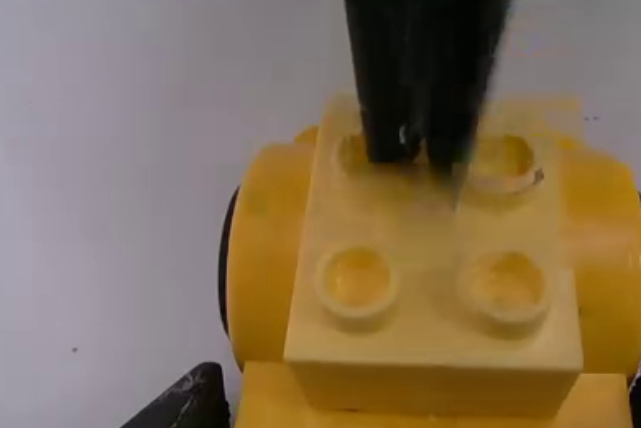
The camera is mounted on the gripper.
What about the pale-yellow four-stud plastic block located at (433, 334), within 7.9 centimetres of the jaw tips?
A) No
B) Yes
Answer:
B
